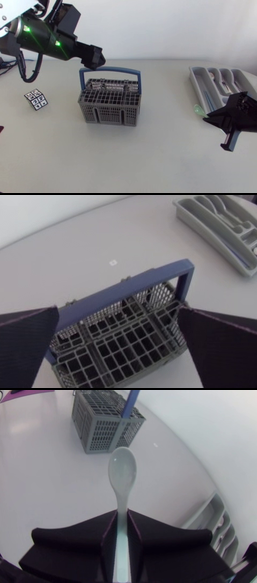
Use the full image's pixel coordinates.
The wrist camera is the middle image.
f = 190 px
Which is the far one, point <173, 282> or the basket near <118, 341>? Point <173, 282>
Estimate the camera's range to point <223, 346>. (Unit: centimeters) Around 6.9cm
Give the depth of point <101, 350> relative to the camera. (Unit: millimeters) Around 266mm
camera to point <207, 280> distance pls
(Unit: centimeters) Around 47.6cm
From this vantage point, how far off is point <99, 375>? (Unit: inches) Around 9.5in
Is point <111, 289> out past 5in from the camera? Yes
